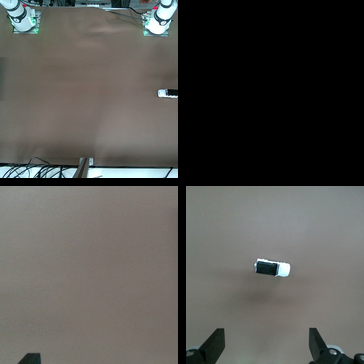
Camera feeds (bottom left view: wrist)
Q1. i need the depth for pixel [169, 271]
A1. 55 cm.

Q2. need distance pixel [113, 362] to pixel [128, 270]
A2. 22 cm.

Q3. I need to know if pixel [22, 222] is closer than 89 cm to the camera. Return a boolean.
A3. True

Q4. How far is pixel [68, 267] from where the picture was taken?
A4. 60 cm.

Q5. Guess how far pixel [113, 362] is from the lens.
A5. 63 cm.

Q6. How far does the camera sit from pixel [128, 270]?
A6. 57 cm.

